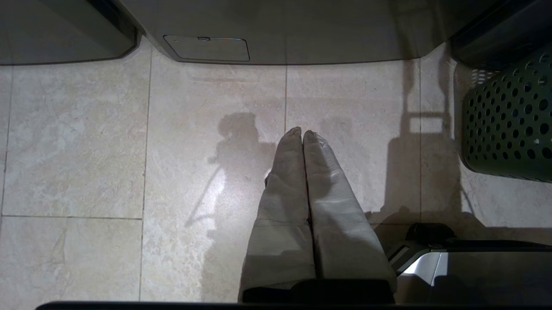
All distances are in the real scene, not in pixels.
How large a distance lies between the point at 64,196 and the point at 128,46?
0.391 m

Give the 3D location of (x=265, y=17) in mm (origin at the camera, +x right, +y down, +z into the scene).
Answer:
(-16, -231, 470)

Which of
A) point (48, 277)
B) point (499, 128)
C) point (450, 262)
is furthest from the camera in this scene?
point (48, 277)

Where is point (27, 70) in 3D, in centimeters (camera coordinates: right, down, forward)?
(-59.6, -20.5, 68.0)

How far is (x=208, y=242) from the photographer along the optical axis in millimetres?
672

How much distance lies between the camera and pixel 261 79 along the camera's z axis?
2.273 ft

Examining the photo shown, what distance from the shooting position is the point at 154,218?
67.5 centimetres

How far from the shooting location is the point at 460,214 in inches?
26.45

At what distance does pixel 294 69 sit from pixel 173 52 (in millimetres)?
279

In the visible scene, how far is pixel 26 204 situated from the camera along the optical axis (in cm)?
68.2

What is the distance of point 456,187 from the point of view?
2.218 ft

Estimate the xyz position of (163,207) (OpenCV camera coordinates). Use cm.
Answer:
(-26.9, 12.2, 67.5)

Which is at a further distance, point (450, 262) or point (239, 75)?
point (239, 75)

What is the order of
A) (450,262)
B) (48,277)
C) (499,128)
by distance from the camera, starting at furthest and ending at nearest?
(48,277)
(499,128)
(450,262)

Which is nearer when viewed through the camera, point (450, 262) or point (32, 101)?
point (450, 262)

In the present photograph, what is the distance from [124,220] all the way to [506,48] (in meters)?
0.929

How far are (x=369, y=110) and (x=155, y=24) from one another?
49.6 centimetres

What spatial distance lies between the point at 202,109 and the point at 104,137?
24.3 centimetres

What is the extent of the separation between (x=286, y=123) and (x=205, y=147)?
20.3 cm

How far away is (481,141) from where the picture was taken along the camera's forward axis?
1.975 ft

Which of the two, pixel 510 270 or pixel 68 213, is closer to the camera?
pixel 510 270

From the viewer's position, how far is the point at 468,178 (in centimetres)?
67.7

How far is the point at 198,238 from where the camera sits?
673mm
